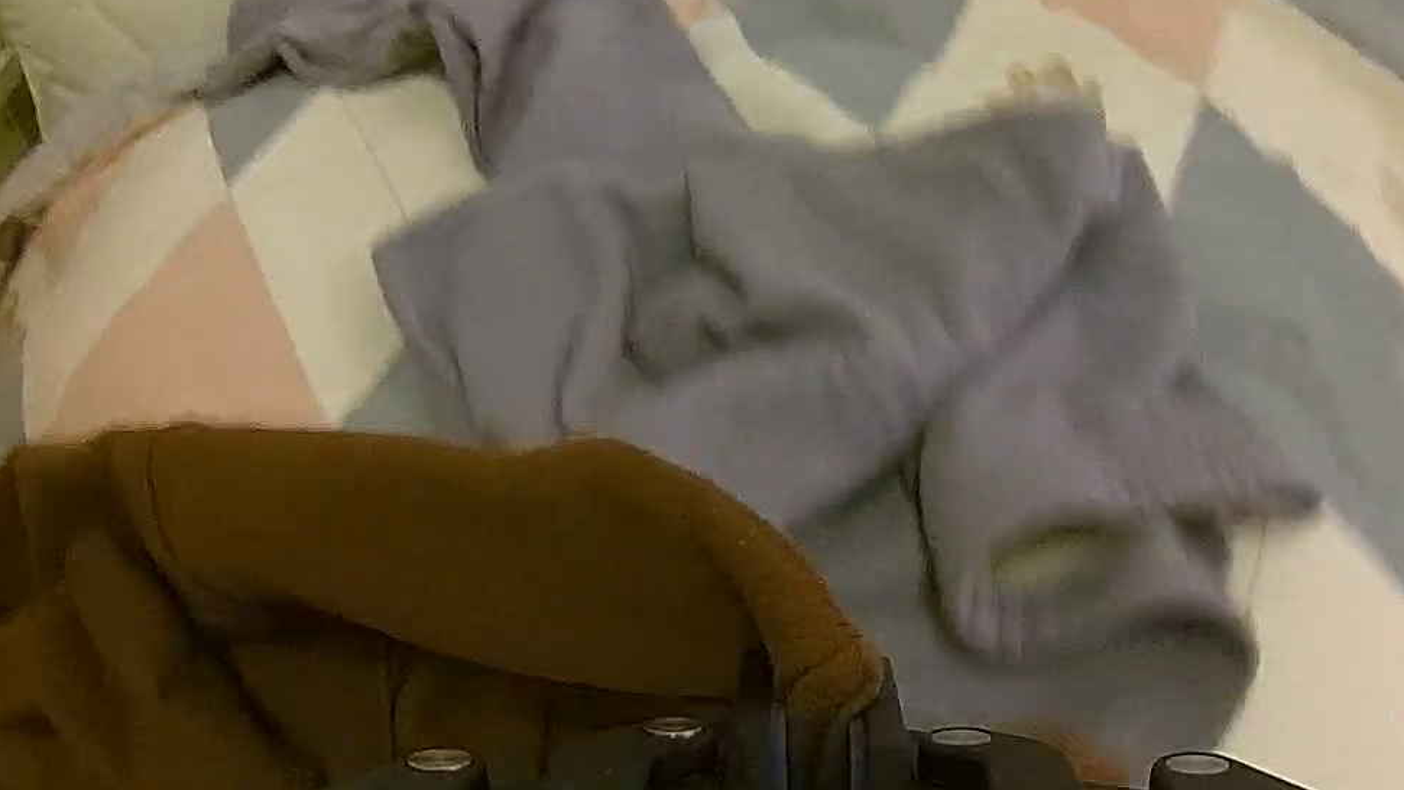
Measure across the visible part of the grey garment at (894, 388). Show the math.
True size ≈ 22.6 cm
Edge pixels: (441, 401), (1204, 380)
Apparent size = √((1204 - 441)² + (401 - 380)²) = 763 px
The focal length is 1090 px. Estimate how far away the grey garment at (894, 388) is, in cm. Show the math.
Distance = focal length × true size / apparent size = 1090 × 22.6 / 763 = 32.3 cm
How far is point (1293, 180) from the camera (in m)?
0.38
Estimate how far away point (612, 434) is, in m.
0.30
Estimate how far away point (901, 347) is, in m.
0.30
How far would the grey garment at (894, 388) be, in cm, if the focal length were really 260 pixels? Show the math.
Distance = focal length × true size / apparent size = 260 × 22.6 / 763 = 7.7 cm
